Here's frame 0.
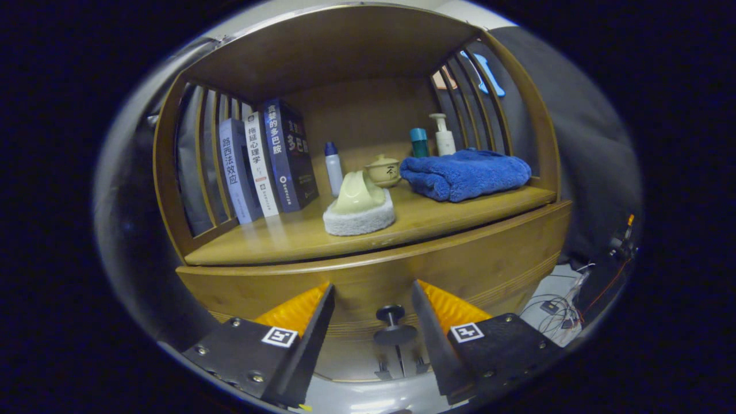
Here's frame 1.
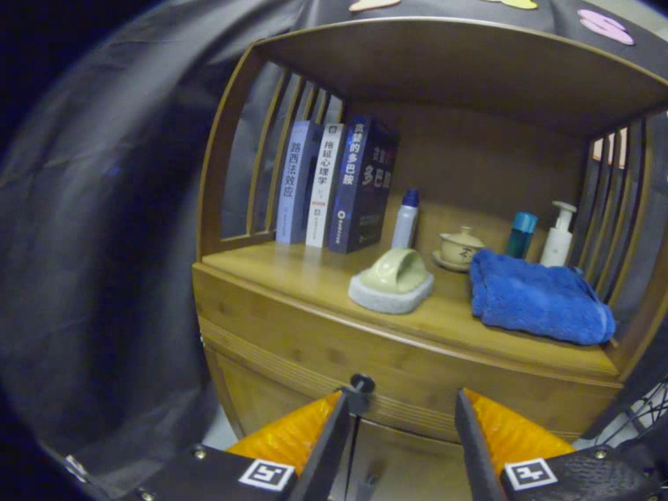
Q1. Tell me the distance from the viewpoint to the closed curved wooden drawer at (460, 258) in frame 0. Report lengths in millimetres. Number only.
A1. 143

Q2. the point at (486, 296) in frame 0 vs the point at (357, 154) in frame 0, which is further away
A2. point at (357, 154) in frame 0

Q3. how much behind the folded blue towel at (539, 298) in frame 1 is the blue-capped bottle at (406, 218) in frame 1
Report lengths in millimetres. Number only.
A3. 264

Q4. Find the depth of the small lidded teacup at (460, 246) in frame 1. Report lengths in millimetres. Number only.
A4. 454

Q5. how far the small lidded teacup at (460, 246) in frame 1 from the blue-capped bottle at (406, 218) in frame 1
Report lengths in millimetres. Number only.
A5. 114

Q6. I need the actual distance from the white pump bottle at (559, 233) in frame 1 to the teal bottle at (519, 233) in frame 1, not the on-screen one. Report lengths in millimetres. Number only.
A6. 76

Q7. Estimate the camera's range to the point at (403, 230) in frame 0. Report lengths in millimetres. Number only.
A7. 166

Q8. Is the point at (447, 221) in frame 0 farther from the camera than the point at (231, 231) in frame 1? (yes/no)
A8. no

